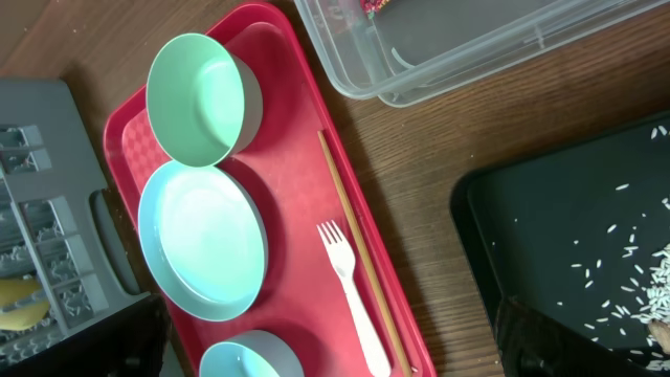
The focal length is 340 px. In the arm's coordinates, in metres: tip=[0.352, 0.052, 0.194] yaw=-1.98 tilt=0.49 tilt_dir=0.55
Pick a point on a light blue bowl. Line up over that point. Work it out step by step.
Light blue bowl: pixel (273, 360)
Spot straight below the gripper: (432, 194)
Error right in the picture ≈ -0.140 m
Error up in the picture ≈ -0.171 m
Picture right, in the arm's axes = (cos(yaw), sin(yaw)) = (cos(-1.98), sin(-1.98)) = (-0.398, -0.917)
Picture up, in the arm's axes = (-sin(yaw), cos(yaw)) = (0.917, -0.398)
Move = error right × picture right + error up × picture up = -0.140 × (-0.398, -0.917) + (-0.171) × (0.917, -0.398) = (-0.101, 0.196) m
Goal = tip + move = (0.352, 0.052) + (-0.101, 0.196) = (0.251, 0.248) m
Length of the move = √((-0.101)² + 0.196²) = 0.220 m
Already lined up (within 0.02 m)? 0.220 ≥ 0.02, so no
